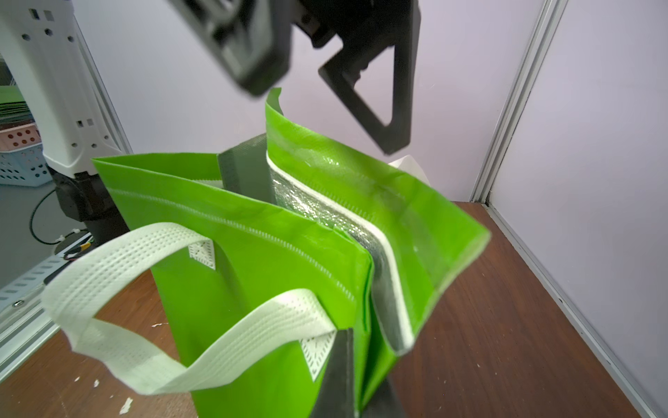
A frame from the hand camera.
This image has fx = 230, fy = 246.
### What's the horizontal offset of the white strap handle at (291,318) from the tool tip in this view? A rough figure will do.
2 centimetres to the left

